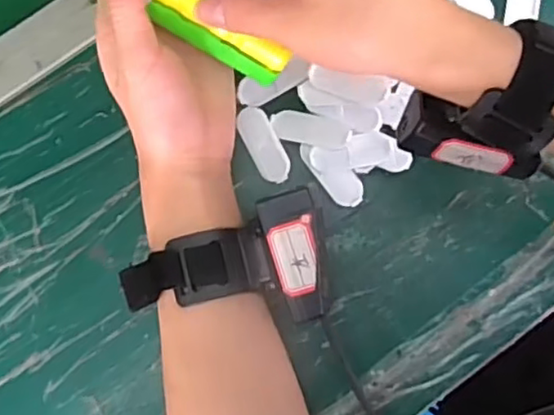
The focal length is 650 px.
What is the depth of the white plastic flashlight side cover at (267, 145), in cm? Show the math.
Edges: (243, 108), (283, 182)
Physical span ≈ 5.1 cm
Apparent span = √((283 - 243)² + (182 - 108)²) = 84 px
Depth = focal length · physical span / apparent span = 650 · 5.1 / 84 = 39.5 cm
